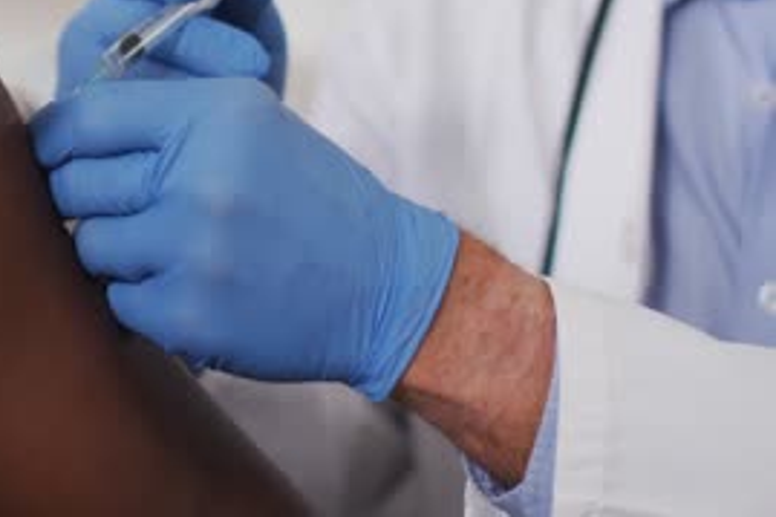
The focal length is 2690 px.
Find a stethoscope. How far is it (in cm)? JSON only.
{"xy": [592, 56], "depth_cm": 95.7}
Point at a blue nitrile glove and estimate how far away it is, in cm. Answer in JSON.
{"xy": [243, 232], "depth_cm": 76.9}
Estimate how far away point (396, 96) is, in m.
1.029
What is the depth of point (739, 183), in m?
0.932
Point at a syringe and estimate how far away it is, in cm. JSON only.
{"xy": [168, 21], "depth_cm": 84.6}
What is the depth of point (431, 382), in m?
0.796
